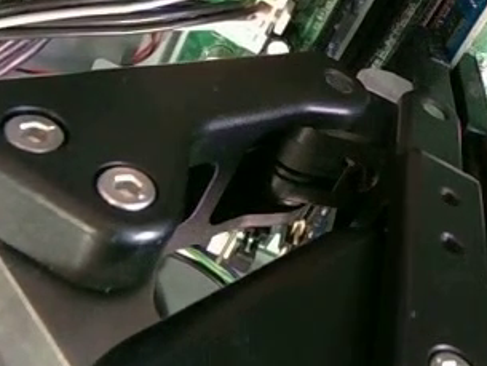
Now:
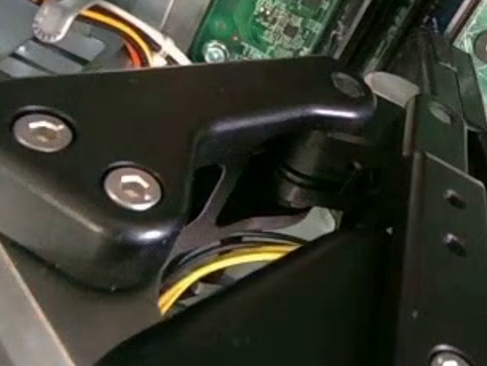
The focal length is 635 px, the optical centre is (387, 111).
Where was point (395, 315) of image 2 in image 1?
on the gripper
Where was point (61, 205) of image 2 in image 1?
on the gripper
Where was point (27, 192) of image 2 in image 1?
on the gripper
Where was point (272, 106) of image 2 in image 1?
on the gripper
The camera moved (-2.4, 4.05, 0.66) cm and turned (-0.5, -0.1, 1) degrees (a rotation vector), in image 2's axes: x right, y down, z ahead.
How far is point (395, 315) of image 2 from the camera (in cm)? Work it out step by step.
Same point in image 1: it moves with the camera, so can't triangulate
Depth ≈ 7.0 cm
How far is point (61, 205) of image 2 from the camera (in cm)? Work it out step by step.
Same point in image 1: it moves with the camera, so can't triangulate
Depth ≈ 6.8 cm
